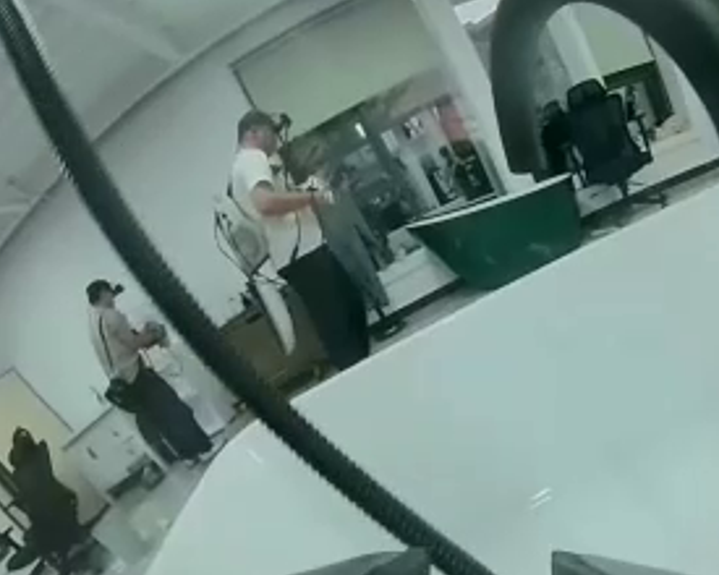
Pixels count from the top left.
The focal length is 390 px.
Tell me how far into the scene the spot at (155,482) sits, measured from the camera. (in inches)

The depth is 129.2 inches.

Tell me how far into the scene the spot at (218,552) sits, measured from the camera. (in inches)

The depth is 24.6 inches.

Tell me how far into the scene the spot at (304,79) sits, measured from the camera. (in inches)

The depth is 128.7 inches.

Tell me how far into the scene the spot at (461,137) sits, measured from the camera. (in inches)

The depth is 128.0 inches.

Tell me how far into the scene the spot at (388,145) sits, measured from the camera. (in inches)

The depth is 131.4 inches.

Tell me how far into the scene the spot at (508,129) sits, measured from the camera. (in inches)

The depth is 8.4 inches.

